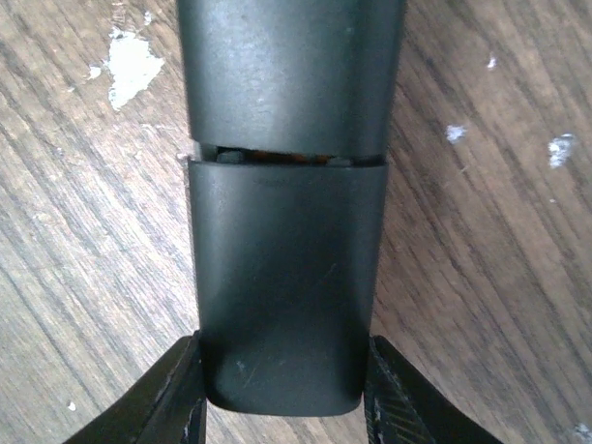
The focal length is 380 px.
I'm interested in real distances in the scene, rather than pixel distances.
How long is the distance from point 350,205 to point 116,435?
0.054 metres

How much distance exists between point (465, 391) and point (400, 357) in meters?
0.039

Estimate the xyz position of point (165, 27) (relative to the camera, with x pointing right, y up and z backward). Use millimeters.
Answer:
(-35, 52, -100)

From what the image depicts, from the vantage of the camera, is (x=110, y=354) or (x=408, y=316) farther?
(x=110, y=354)

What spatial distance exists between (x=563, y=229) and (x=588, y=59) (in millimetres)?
39

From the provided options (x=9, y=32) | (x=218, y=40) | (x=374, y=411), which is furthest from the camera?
(x=9, y=32)

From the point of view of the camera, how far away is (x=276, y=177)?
72 mm

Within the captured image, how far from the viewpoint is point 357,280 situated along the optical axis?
80mm

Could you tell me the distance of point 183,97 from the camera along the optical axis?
0.337ft

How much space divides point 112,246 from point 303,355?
70 millimetres

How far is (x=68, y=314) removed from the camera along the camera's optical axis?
0.404ft

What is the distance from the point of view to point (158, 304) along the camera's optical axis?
11.6 centimetres

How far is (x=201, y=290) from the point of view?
0.275 ft

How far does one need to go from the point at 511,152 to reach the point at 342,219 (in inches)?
1.87

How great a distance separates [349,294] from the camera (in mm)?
80

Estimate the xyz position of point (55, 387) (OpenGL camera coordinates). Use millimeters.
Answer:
(-84, -58, -129)

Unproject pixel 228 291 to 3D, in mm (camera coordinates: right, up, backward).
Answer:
(-14, -15, -80)

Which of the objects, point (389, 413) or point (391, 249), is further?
point (391, 249)

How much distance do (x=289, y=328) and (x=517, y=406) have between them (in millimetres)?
69

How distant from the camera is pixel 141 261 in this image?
11.4 centimetres

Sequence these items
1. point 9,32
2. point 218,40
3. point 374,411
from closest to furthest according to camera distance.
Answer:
point 218,40, point 374,411, point 9,32

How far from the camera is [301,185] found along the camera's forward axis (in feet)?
0.237

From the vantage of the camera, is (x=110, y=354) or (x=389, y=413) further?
(x=110, y=354)
